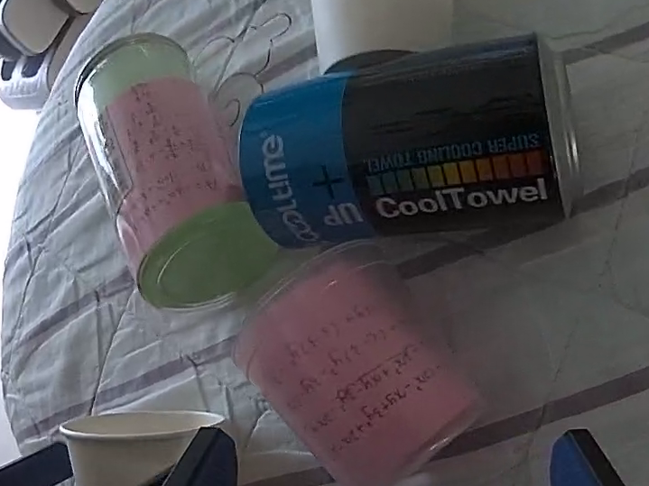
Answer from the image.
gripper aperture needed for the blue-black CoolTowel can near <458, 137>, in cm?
Looks like 5.9 cm.
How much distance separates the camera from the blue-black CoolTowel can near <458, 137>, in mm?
It's about 158 mm away.
